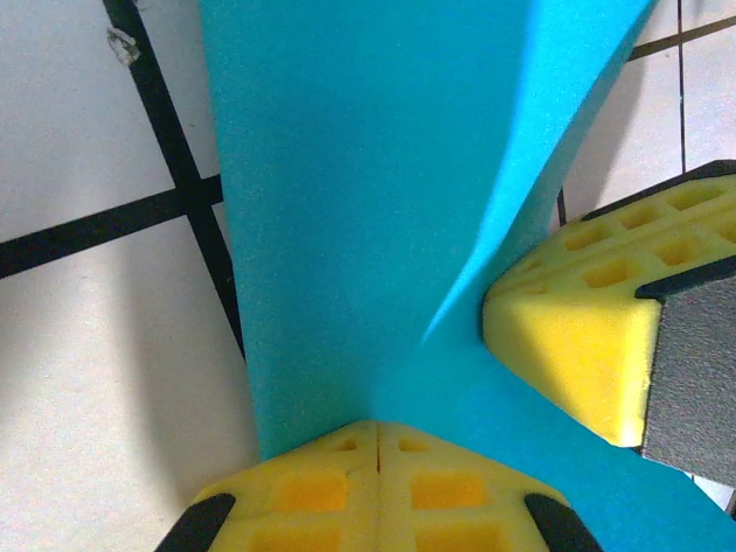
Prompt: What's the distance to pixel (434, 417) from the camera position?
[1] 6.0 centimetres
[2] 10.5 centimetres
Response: [2]

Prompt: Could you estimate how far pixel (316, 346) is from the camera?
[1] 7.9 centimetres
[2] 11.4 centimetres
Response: [1]

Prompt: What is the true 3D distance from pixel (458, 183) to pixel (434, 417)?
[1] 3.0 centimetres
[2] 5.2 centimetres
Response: [2]

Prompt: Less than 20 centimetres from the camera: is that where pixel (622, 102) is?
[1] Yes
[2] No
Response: [1]

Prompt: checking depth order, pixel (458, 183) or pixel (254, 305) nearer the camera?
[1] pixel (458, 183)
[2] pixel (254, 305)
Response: [2]

